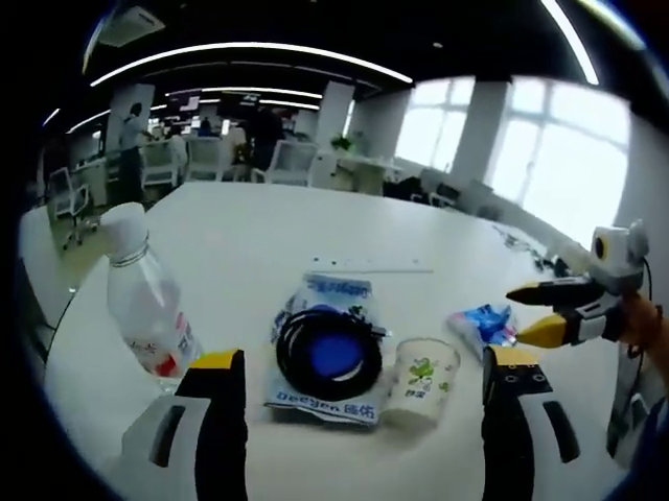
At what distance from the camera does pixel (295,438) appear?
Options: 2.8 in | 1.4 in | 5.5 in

5.5 in

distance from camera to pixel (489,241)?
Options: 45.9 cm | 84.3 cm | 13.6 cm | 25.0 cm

84.3 cm

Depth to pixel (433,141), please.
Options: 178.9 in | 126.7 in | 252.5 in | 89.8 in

126.7 in

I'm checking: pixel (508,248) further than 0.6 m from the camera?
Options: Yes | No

Yes

